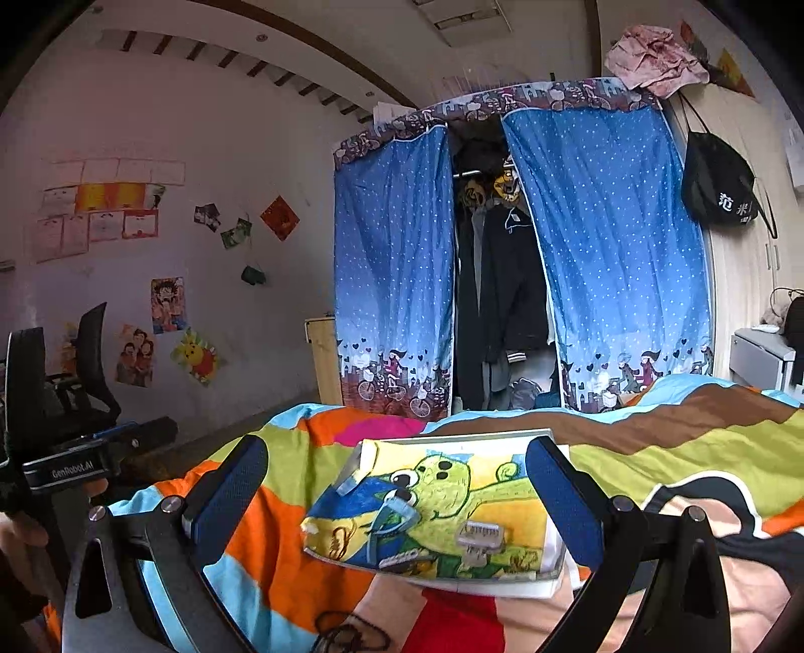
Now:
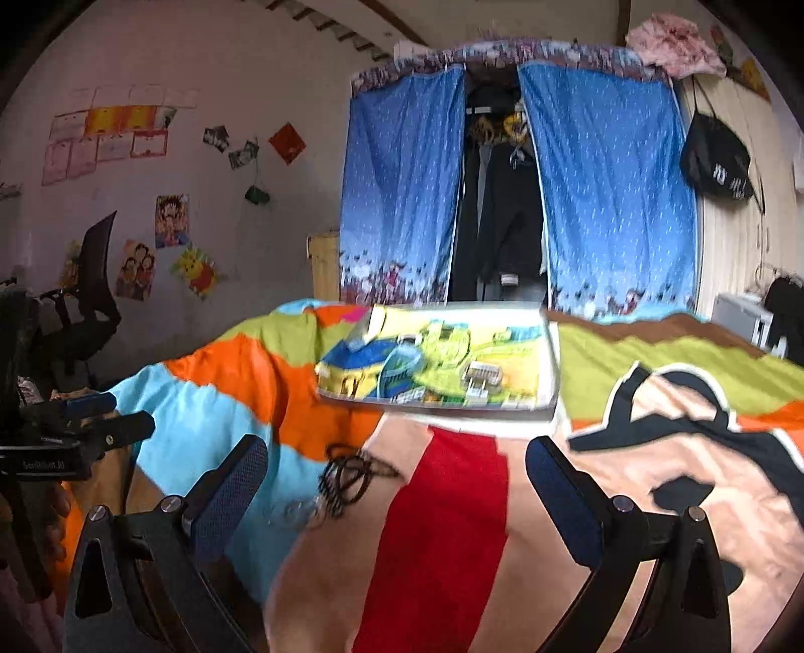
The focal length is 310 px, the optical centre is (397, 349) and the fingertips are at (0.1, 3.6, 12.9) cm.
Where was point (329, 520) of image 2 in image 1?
out of view
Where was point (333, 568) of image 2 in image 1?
out of view
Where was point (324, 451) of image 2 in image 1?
[313, 623]
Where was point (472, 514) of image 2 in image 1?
out of view
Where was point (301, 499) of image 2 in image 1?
out of view
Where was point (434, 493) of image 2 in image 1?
out of view
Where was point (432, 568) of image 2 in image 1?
out of view
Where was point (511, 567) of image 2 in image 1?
out of view
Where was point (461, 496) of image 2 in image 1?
out of view
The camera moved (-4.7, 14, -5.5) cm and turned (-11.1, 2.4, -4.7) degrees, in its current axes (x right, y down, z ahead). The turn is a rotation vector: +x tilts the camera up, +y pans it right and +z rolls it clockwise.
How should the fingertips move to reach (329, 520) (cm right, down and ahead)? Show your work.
Match in image 1: out of view, so can't triangulate
Depth by eye ≈ 27.2 cm
Right of the camera ≈ -6.8 cm
Down from the camera ≈ 17.2 cm
Offset = (right, down, depth) - fingertips = (-6.8, 17.2, 27.2) - (0.1, 3.6, 12.9) = (-6.9, 13.6, 14.3) cm
Between the fingers? no
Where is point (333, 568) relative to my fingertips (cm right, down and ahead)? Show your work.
Match in image 1: out of view, so can't triangulate
Depth by eye ≈ 21.7 cm
Right of the camera ≈ -5.6 cm
Down from the camera ≈ 19.2 cm
Offset = (right, down, depth) - fingertips = (-5.6, 19.2, 21.7) - (0.1, 3.6, 12.9) = (-5.7, 15.6, 8.8) cm
Between the fingers? no
